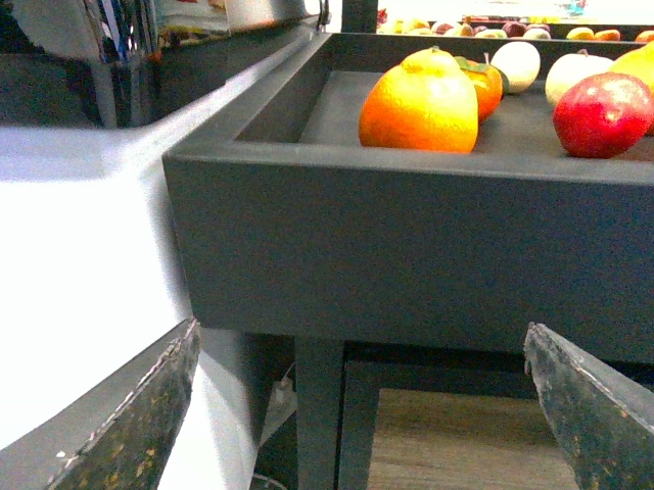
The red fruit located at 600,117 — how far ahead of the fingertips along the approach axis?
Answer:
9.4 in
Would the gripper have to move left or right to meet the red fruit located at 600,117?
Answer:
Right
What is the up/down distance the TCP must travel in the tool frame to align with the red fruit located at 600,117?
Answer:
0.1 in up
